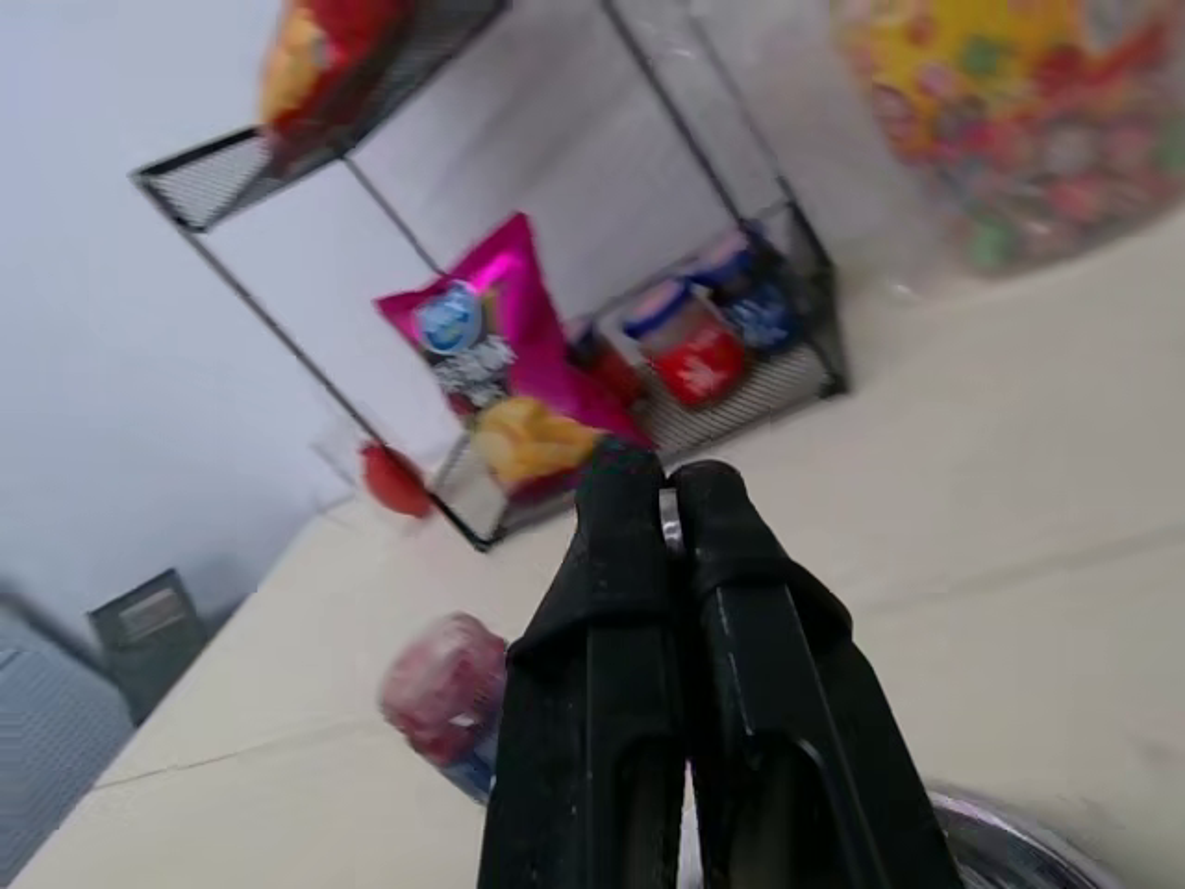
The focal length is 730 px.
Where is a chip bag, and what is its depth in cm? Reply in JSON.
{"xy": [487, 332], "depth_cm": 49.2}
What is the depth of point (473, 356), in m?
0.501
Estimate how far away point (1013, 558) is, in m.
0.267
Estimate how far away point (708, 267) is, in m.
0.492
